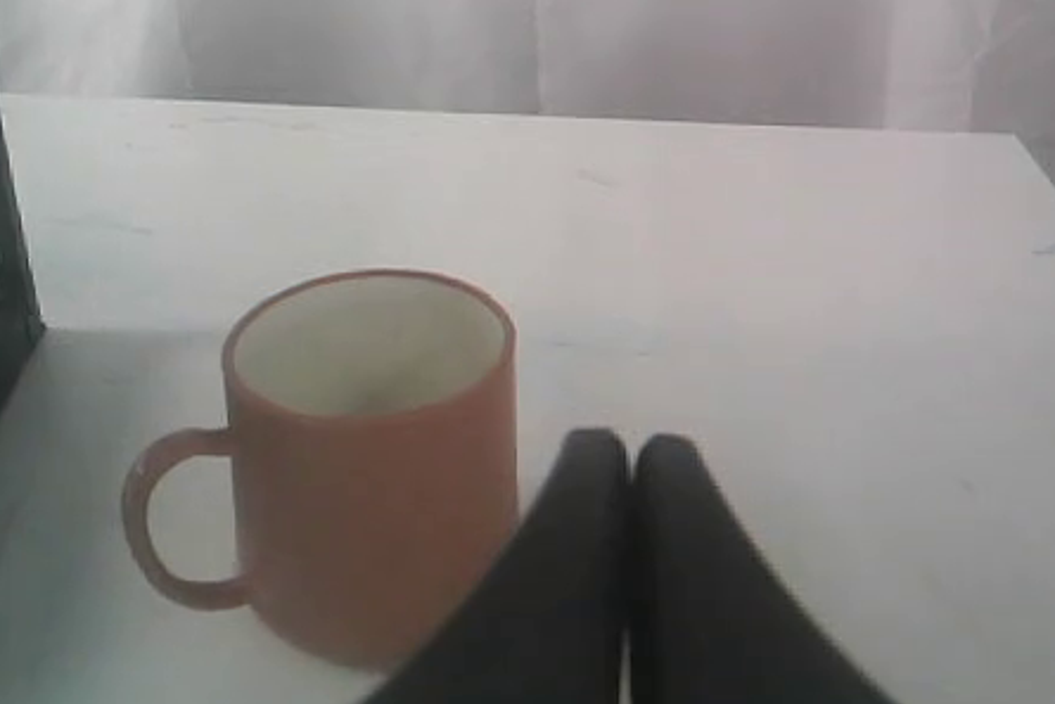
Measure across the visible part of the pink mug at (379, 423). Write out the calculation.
Real span ≈ 11.3 cm
Edge pixels: (246, 605), (477, 290)
Apparent span = sqrt((477 - 246)^2 + (605 - 290)^2) = 391 px
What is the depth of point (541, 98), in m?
0.831
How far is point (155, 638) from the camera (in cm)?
34.9
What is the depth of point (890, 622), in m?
0.368
